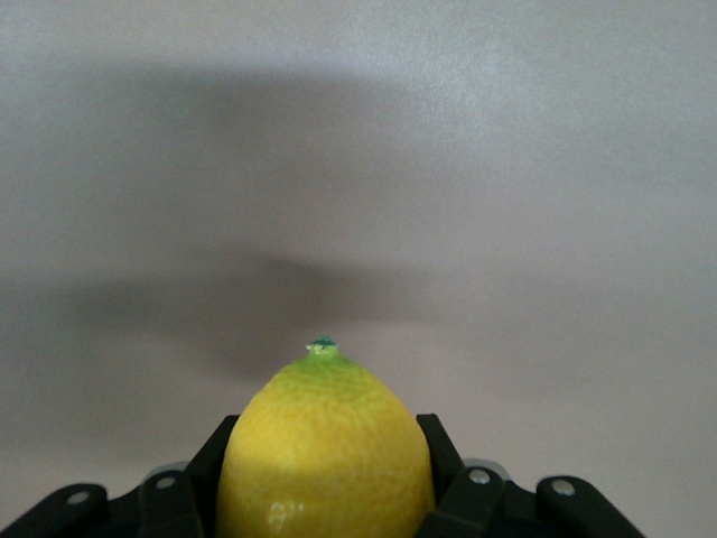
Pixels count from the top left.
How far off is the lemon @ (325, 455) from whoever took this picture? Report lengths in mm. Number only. 99
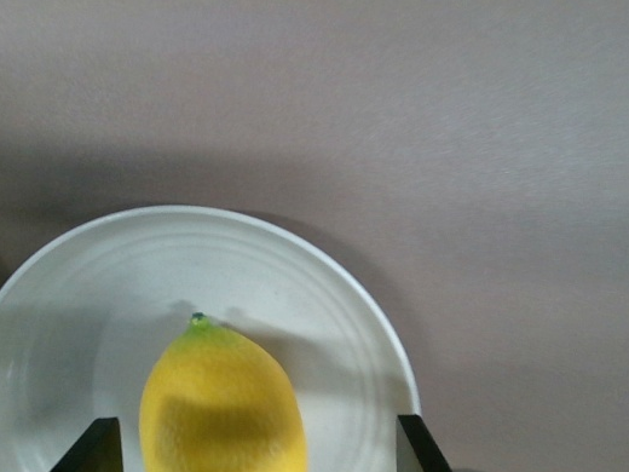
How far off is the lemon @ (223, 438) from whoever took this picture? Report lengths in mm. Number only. 152
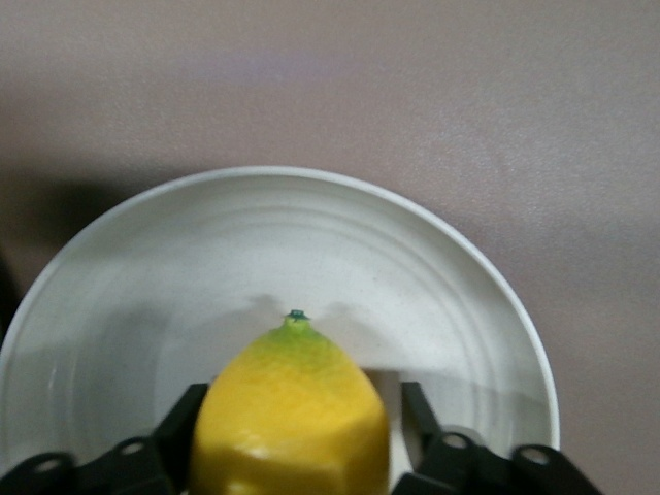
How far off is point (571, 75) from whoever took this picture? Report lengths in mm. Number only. 139
